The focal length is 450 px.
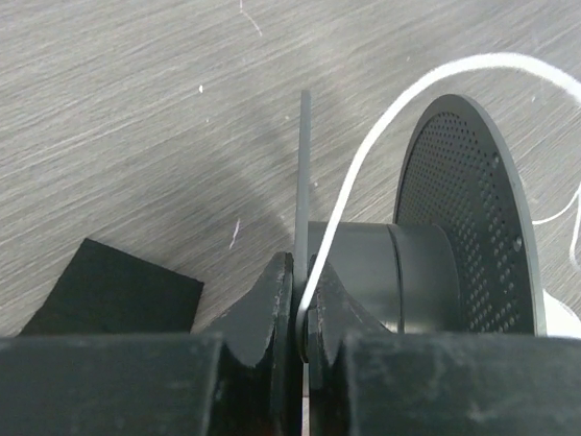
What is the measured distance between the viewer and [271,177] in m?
0.377

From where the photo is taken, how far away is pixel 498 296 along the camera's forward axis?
0.144m

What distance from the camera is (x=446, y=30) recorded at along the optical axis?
18.81 inches

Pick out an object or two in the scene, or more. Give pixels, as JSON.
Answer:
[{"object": "white cable", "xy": [355, 165]}]

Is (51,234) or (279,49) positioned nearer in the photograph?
(51,234)

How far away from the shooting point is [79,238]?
321 mm

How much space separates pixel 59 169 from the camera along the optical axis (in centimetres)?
32.6

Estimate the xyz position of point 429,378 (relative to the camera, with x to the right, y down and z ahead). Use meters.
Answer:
(0.010, 0.011, 0.031)

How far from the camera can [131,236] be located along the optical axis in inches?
13.11

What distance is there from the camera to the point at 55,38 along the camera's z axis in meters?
0.344

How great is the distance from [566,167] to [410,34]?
233 millimetres

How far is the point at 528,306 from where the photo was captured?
0.421ft

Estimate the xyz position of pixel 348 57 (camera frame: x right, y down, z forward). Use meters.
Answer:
(0.056, -0.154, 0.428)

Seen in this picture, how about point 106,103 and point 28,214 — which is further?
point 106,103

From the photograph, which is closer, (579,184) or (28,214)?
(28,214)

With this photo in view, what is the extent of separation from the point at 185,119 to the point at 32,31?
12.7cm

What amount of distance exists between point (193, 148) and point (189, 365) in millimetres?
342

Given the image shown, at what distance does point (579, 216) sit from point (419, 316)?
415mm
